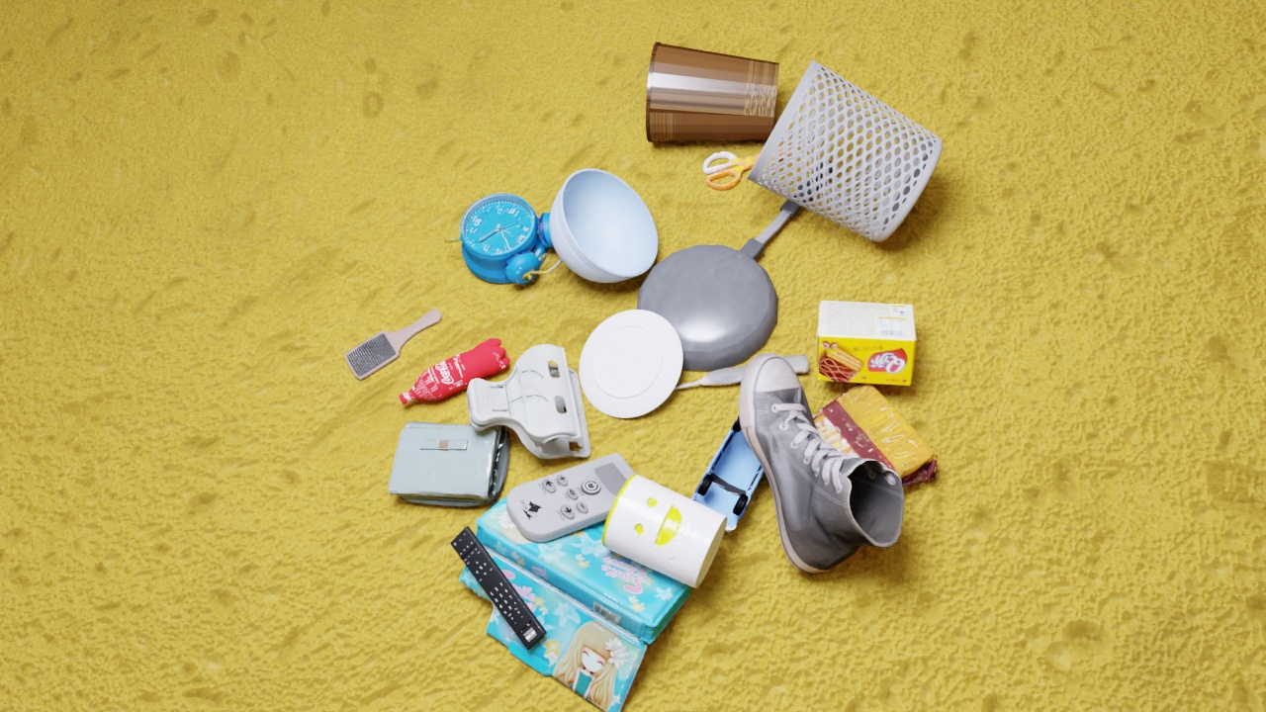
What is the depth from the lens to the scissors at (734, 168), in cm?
123.7
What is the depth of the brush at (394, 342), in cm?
117.8
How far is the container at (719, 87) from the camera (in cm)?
123.3
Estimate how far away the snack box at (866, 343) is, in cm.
102.9
